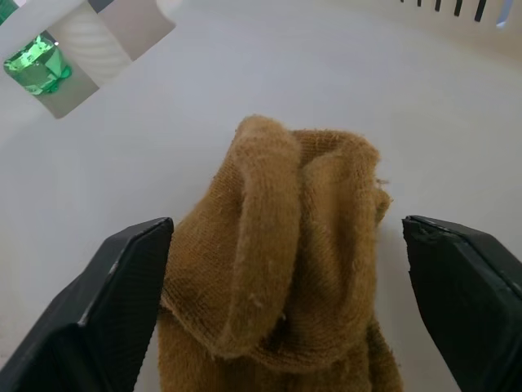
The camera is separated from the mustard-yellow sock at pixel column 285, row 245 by 3 inches.
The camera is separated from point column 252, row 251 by 3 inches.
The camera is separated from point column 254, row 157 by 3 inches.
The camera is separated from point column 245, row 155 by 3 inches.
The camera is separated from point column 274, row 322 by 3 inches.
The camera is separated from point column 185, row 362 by 3 inches.
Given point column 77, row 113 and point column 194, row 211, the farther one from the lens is point column 77, row 113.
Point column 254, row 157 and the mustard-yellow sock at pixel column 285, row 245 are 1 inch apart.
